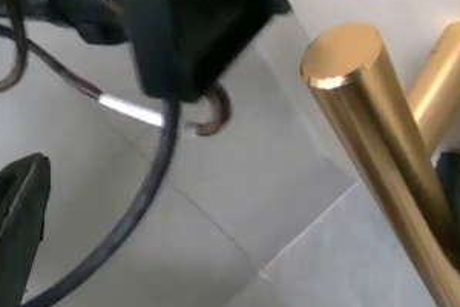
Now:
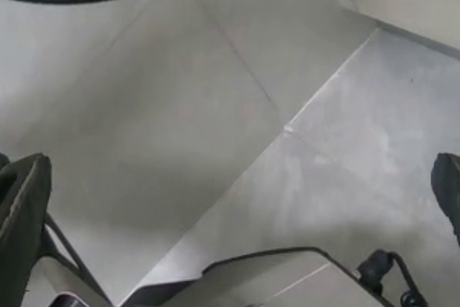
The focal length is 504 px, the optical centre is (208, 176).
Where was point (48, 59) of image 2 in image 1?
hidden
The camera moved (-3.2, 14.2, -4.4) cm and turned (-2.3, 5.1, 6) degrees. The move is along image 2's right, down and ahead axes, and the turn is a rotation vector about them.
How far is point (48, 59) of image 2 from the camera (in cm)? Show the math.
Same point in image 1: hidden, so can't triangulate
Estimated depth ~ 69.6 cm
